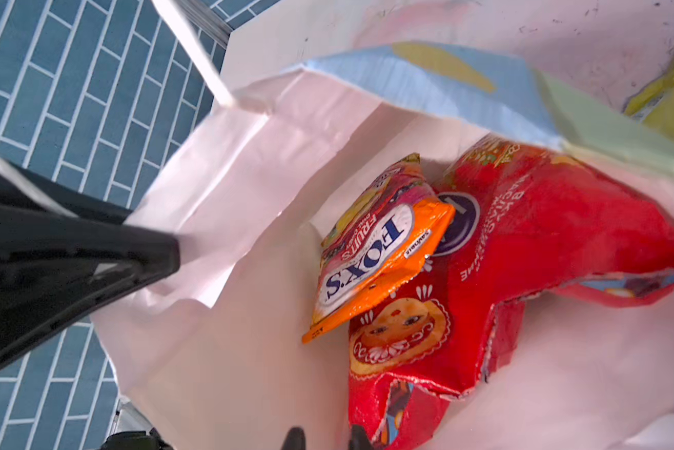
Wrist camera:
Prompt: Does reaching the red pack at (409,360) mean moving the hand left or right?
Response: right

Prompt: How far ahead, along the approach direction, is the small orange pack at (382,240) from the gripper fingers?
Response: 15.3 centimetres

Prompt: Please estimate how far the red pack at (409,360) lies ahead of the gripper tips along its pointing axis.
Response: 7.4 centimetres

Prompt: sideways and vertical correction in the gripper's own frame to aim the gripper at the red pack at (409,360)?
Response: 4.9 centimetres to the right, then 4.4 centimetres down

